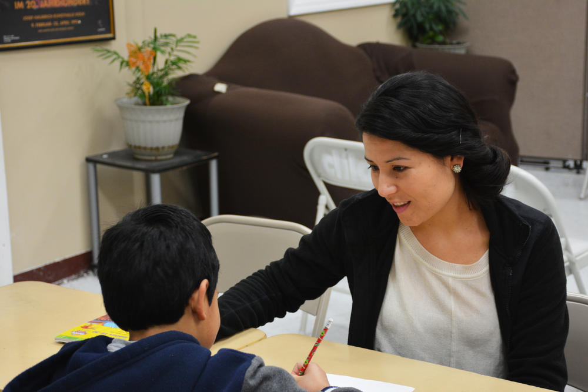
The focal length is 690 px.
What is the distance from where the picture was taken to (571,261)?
225cm

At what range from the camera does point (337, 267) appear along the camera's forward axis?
149 cm

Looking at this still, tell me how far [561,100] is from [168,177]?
297 centimetres

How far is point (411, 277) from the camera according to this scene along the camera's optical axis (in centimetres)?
141

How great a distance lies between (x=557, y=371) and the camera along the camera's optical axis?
1255mm

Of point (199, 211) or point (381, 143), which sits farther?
point (199, 211)

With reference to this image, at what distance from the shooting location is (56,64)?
2.90 m

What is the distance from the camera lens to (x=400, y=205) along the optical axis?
1.34 meters

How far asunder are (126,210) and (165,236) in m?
2.56

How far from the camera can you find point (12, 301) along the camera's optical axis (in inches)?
57.9

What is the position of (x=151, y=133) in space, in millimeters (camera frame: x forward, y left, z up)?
(2994, 620, 275)

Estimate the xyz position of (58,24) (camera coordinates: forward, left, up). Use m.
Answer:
(2.86, 0.98, 0.72)

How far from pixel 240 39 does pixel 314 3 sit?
0.88 metres

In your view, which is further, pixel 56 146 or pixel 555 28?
pixel 555 28

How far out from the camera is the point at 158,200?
297cm

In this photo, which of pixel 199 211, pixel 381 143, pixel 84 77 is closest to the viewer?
pixel 381 143

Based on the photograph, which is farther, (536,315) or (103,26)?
(103,26)

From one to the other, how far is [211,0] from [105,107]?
2.88 feet

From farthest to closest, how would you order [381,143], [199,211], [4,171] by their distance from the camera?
[199,211] → [4,171] → [381,143]

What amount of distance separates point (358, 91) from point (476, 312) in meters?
2.93

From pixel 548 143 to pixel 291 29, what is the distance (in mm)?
2239

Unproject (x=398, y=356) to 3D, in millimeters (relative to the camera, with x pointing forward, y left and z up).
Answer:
(1273, -195, -298)

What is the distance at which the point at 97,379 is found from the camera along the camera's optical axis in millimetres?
794
